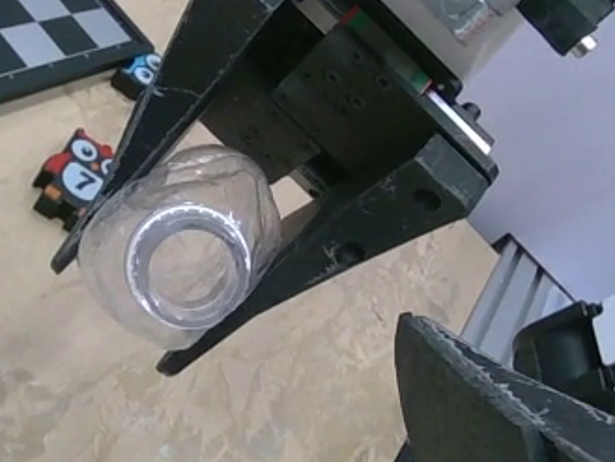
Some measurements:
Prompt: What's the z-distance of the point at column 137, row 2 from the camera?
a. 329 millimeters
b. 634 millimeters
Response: b. 634 millimeters

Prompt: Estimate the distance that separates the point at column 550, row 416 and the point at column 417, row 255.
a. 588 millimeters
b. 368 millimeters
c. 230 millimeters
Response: a. 588 millimeters

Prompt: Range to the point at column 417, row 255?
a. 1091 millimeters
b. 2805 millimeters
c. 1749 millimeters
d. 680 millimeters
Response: d. 680 millimeters

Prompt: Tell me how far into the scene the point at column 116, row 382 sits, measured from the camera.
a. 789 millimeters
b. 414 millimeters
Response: b. 414 millimeters

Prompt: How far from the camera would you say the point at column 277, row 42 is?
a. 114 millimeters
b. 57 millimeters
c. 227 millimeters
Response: c. 227 millimeters

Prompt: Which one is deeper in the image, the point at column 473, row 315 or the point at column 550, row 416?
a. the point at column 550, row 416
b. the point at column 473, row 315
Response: b. the point at column 473, row 315

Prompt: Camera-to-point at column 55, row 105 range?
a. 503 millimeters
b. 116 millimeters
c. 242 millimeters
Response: a. 503 millimeters

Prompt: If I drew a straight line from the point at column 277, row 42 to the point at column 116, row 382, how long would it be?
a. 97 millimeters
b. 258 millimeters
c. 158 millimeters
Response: b. 258 millimeters

